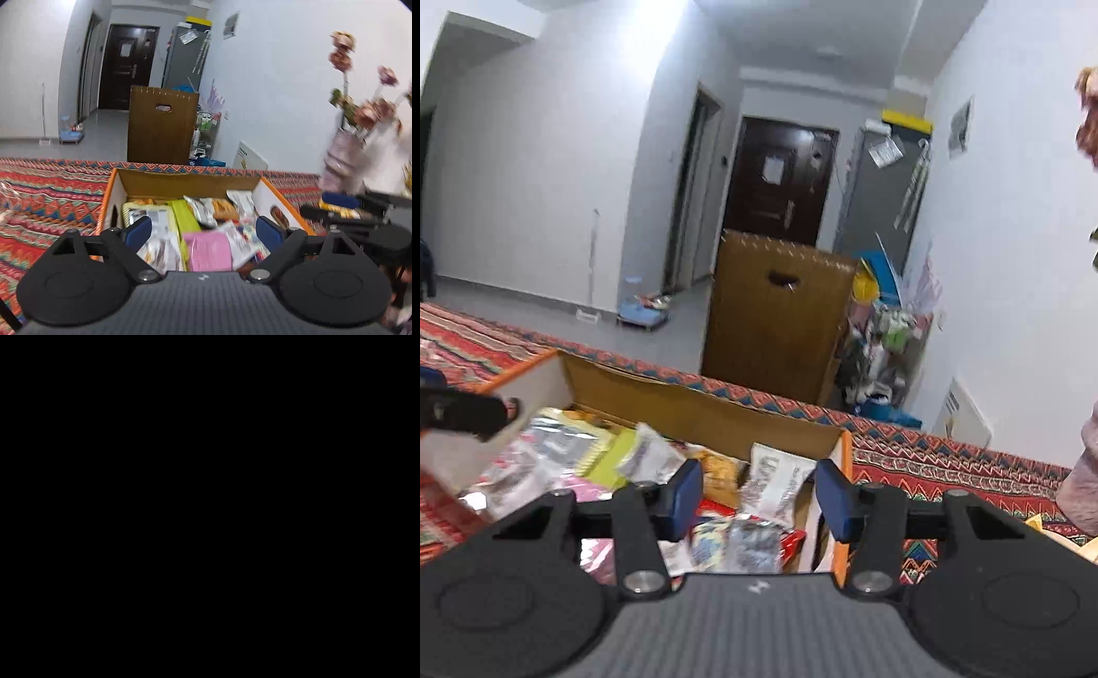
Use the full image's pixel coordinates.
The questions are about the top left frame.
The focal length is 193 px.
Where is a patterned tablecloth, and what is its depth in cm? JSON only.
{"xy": [52, 206], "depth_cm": 28.9}
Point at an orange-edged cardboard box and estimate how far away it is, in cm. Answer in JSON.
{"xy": [116, 196], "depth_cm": 30.2}
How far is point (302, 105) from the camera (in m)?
0.912
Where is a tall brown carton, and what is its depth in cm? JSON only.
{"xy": [161, 128], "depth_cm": 104.9}
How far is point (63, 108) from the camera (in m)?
2.076
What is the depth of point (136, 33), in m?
3.335
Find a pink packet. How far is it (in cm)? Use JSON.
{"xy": [209, 250], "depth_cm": 26.1}
